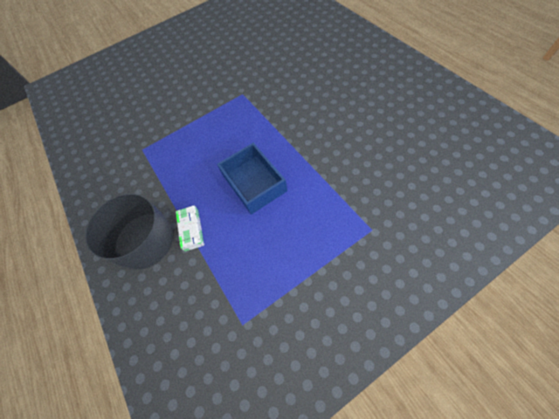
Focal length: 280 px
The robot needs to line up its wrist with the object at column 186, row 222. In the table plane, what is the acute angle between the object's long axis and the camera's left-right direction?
74 degrees

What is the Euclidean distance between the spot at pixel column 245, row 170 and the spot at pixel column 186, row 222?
16.1 centimetres

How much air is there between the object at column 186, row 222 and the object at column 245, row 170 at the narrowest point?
8.1 centimetres

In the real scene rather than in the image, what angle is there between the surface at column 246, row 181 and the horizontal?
0 degrees

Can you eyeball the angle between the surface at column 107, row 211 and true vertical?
1 degree

